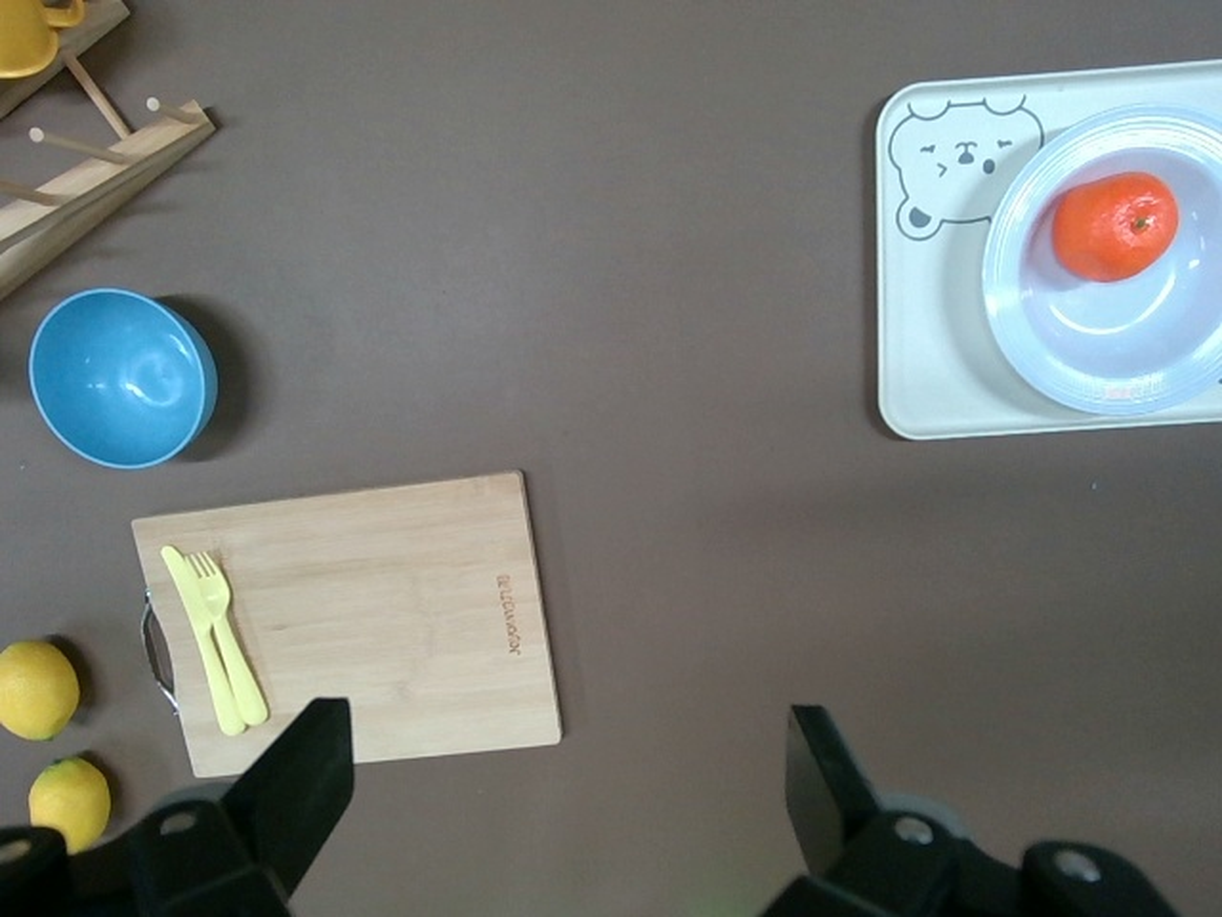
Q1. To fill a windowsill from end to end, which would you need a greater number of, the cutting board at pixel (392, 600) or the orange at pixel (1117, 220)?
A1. The orange

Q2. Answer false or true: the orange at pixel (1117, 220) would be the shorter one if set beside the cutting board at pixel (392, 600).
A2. True

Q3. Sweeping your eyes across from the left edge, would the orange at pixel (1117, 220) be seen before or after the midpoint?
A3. After

